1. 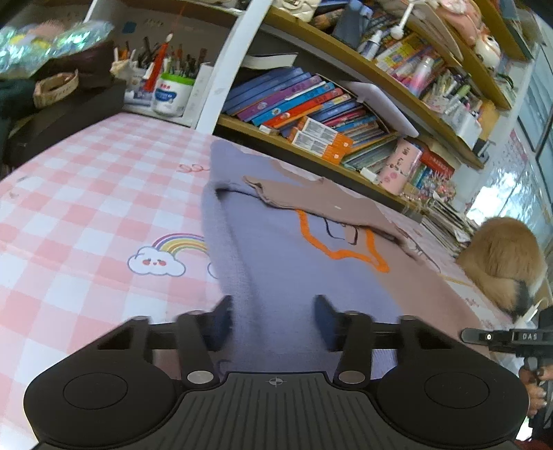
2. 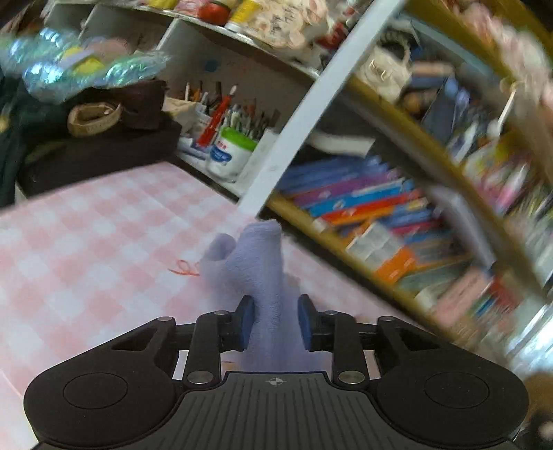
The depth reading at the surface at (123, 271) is 8.7in.
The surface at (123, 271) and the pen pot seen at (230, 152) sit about 14.6in from each other.
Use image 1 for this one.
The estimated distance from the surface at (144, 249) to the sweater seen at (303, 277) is 5.1in.
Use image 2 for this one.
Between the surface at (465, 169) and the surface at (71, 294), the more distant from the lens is the surface at (465, 169).
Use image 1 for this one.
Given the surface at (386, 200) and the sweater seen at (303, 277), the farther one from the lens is the surface at (386, 200).
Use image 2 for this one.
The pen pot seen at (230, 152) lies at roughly 20.4in from the camera.
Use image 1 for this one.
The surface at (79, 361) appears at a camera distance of 2.1in.
